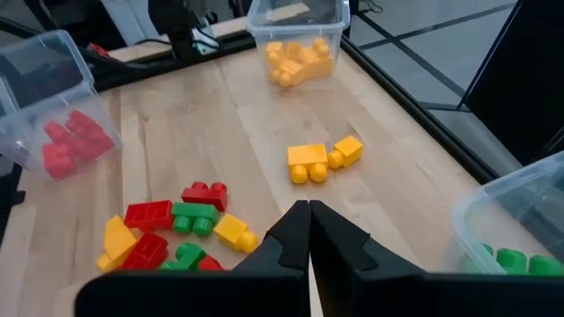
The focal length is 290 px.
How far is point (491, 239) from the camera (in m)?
0.376
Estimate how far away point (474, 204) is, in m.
0.257
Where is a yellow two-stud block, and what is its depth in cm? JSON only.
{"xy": [120, 240], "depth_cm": 39.2}
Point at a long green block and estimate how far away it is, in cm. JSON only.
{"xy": [196, 216], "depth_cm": 40.7}
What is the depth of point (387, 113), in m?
0.548
